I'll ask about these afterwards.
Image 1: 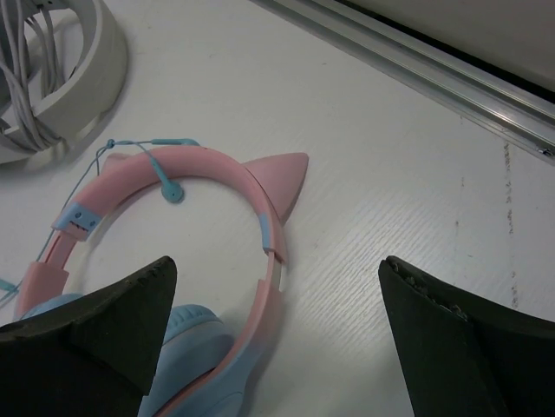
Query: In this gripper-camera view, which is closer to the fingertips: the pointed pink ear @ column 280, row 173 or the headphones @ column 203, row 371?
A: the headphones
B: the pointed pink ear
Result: A
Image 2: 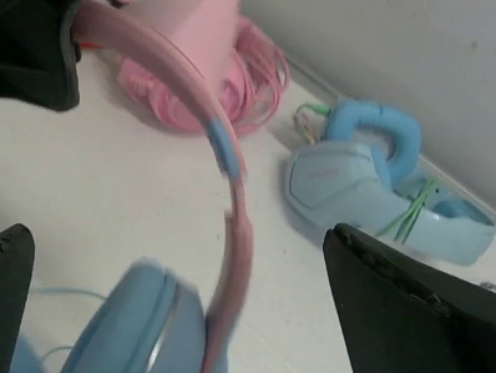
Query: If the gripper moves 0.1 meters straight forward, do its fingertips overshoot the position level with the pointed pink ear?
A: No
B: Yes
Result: B
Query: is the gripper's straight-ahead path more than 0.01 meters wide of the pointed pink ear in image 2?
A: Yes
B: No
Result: A
